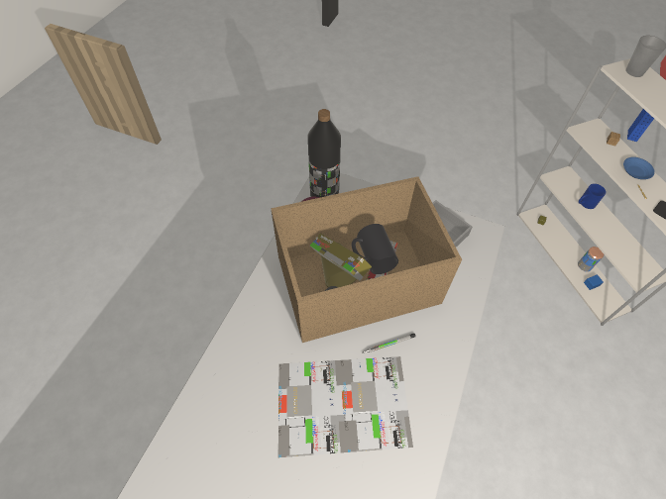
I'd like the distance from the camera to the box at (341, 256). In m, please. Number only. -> 1.09
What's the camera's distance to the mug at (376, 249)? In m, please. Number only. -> 1.11
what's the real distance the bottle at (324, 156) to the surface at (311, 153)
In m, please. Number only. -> 0.04
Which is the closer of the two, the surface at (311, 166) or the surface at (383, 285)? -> surface at (383, 285)
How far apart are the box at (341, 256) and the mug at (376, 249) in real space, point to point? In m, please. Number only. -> 0.09
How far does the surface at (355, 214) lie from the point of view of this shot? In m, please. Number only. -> 1.22
